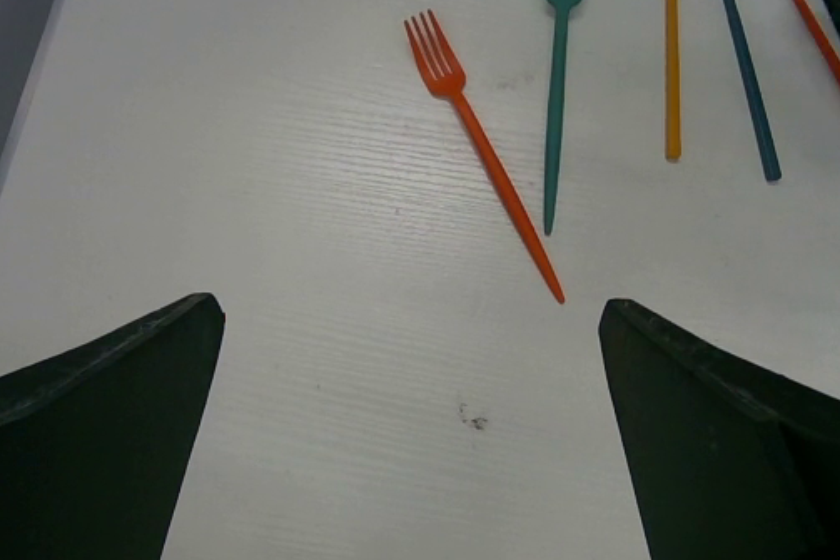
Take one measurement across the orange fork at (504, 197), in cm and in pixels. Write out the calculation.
Physical span ≈ 17.7 cm
Edge pixels: (414, 17), (555, 298)
Span in the image = √((555 − 414)² + (298 − 17)²) = 314 px
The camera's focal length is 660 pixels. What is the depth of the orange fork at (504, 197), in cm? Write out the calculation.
Distance = focal length × physical span ÷ span in the image = 660 × 17.7 ÷ 314 = 37.2 cm
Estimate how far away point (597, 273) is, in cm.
34.6
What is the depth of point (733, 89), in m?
0.366
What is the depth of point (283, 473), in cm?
32.8
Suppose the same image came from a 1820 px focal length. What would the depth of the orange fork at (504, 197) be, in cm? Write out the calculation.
Distance = focal length × physical span ÷ span in the image = 1820 × 17.7 ÷ 314 = 102.6 cm
